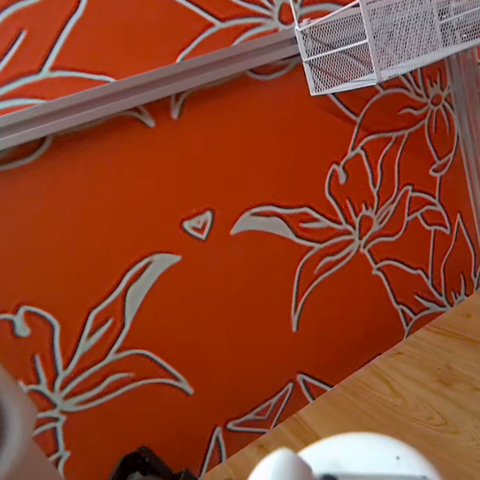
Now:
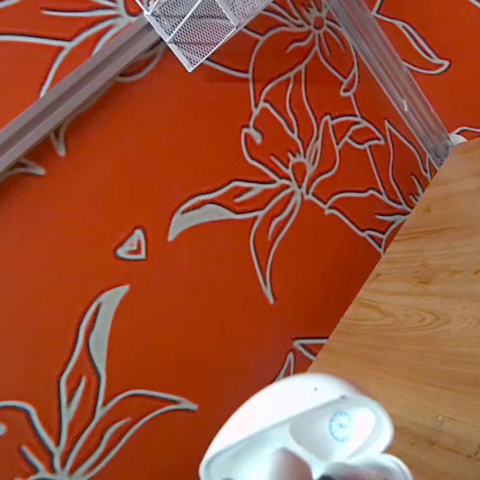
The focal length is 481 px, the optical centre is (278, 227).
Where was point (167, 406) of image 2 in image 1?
[167, 378]
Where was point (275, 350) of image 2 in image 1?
[278, 374]
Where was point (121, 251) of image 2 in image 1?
[187, 224]
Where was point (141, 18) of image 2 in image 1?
[289, 29]
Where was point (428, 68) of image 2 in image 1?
out of view
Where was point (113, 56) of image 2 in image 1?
[253, 53]
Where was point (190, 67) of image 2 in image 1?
[314, 91]
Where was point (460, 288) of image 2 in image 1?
[476, 406]
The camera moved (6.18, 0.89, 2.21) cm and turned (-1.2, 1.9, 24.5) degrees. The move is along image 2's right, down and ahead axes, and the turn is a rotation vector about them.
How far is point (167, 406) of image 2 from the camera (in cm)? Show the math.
Same point in image 1: (167, 378)
Lens distortion: small, but non-square pixels can throw off triangulation
Estimated depth ≈ 58.8 cm
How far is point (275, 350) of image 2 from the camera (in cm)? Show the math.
Same point in image 1: (278, 374)
Lens distortion: small, but non-square pixels can throw off triangulation
Estimated depth ≈ 66.7 cm
